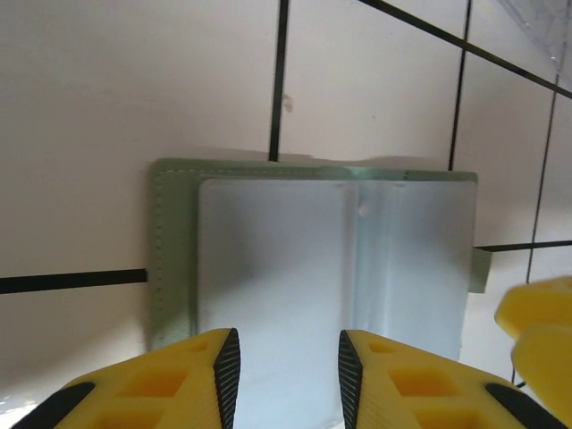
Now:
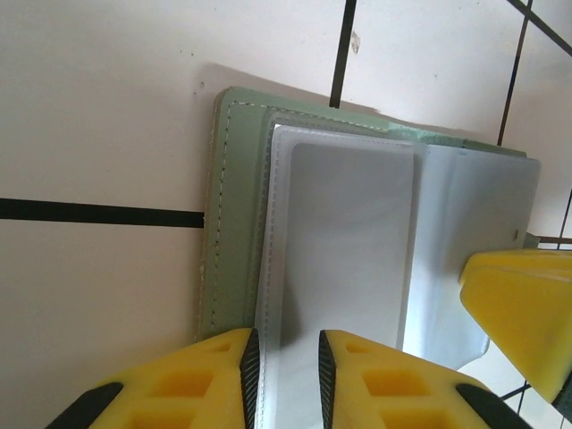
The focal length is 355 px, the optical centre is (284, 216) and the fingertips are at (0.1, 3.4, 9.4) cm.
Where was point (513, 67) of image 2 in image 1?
[457, 95]
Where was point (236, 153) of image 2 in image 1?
[169, 213]
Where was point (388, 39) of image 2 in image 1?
[321, 94]
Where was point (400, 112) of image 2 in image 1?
[340, 153]
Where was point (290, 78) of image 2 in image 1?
[227, 143]
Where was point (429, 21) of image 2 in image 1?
[361, 72]
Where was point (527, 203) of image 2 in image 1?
[471, 222]
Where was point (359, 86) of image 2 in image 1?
[296, 138]
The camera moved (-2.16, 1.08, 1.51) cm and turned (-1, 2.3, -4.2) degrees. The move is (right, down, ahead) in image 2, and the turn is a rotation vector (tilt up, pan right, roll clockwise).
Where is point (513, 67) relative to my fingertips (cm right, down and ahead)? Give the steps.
Same point in image 1: (457, 95)
Lens distortion: small
Corrected for the turn = (457, 95) rotated by (1, -2.3, 4.2) degrees = (449, 103)
Shift in x = 449 - 513 = -64 px
Pixels from centre = 449 - 284 = 165 px
Depth = (focal length · move right - pixels from centre · move ahead) / shift = (355 · (-2.16) - 165 · 1.51) / (-64) = (-766.8 - 249.15) / (-64) = -1015.95 / (-64) = 15.9 cm
Right of the camera ≈ 10.4 cm
Down from the camera ≈ -6.8 cm
From the fingertips = (right, down, depth) - fingertips = (10.4, -6.8, 15.9) - (0.1, 3.4, 9.4) = (10.3, -10.2, 6.5) cm
If I closed now, would that point be between the fingertips? no
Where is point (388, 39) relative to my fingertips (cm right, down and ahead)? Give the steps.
Same point in image 1: (321, 94)
Lens distortion: small
Corrected for the turn = (321, 94) rotated by (1, -2.3, 4.2) degrees = (316, 90)
Shift in x = 316 - 388 = -72 px
Pixels from centre = 316 - 284 = 32 px
Depth = (focal length · move right - pixels from centre · move ahead) / shift = (355 · (-2.16) - 32 · 1.51) / (-72) = (-766.8 - 48.32) / (-72) = -815.12 / (-72) = 11.3 cm
Right of the camera = (x - centre x) · depth / focal length = (388 - 284) · 11.3 / 355 = 3.3 cm
Down from the camera = (y - centre y) · depth / focal length = (39 - 216) · 11.3 / 355 = -5.6 cm
From the fingertips = (right, down, depth) - fingertips = (3.3, -5.6, 11.3) - (0.1, 3.4, 9.4) = (3.2, -9.0, 1.9) cm
If I closed now, would that point be between the fingertips? no
